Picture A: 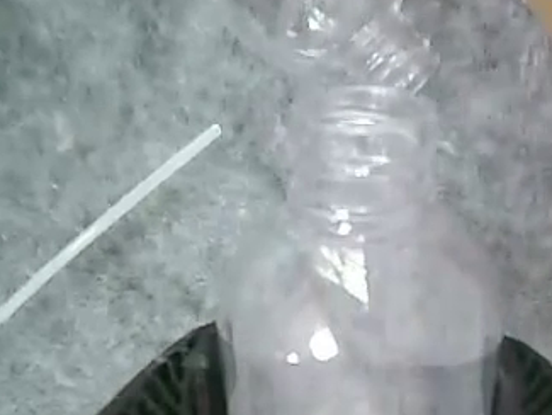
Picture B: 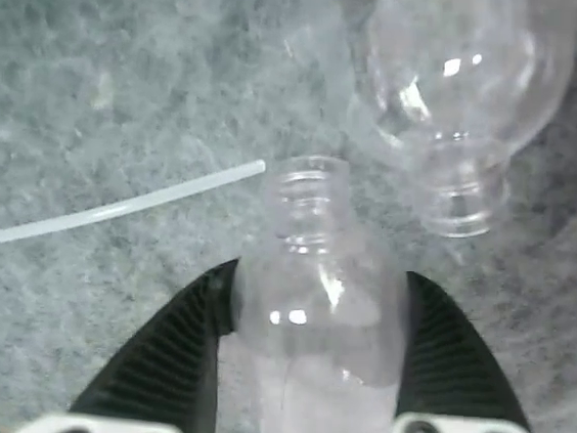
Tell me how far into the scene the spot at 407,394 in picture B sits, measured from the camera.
0.088 m
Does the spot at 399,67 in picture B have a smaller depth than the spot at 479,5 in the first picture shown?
yep
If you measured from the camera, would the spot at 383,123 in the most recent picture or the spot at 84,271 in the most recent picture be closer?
the spot at 383,123 in the most recent picture
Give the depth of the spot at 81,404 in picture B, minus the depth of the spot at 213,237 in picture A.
-0.129 m
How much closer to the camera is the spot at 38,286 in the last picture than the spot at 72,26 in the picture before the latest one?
0.063 m
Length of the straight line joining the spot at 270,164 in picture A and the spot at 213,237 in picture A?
0.026 m
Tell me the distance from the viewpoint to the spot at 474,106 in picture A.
0.205 m
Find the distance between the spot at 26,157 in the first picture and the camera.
0.209 m
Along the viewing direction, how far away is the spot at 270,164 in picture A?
0.208 m
